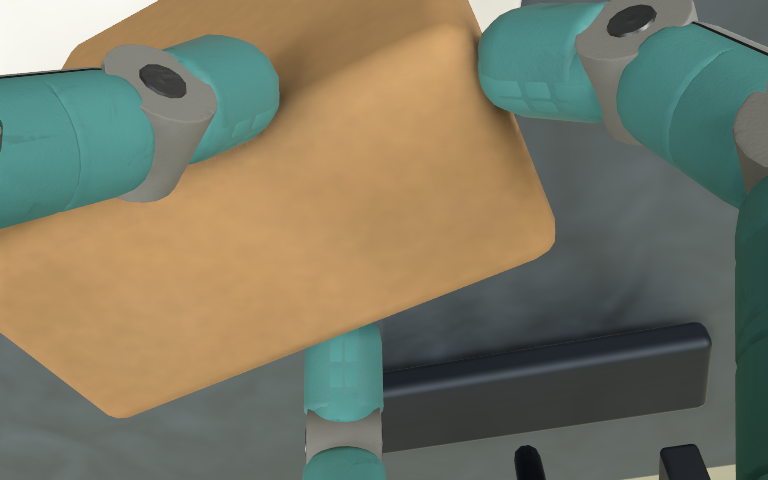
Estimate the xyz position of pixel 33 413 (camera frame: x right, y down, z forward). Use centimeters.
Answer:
(-28.3, 14.0, 58.4)

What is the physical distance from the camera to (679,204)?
45.5cm

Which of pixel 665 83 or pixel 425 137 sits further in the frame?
pixel 425 137

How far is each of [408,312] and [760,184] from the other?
16.95 inches

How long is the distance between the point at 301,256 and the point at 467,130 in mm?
50

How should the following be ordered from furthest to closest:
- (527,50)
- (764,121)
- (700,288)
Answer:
1. (700,288)
2. (527,50)
3. (764,121)

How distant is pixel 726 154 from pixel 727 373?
53.1 cm

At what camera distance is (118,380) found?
196 millimetres

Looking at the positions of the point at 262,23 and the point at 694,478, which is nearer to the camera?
the point at 262,23

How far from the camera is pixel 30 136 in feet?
0.323

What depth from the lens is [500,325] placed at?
1.724ft

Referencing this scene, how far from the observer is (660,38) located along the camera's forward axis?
0.373 ft

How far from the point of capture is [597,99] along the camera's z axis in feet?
0.424

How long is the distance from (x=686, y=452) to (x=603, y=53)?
0.403 m

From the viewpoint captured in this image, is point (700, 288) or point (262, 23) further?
point (700, 288)

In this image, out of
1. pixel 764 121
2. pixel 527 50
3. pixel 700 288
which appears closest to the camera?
pixel 764 121

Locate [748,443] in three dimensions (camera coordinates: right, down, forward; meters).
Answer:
(0.036, 0.020, 0.072)

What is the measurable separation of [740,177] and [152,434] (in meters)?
0.588

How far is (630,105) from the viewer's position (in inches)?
4.59

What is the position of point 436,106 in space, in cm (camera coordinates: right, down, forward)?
(1.1, -2.7, 14.7)

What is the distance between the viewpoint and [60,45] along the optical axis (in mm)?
371

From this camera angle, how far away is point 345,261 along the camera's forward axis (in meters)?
0.173

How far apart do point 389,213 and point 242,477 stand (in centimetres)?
55.0
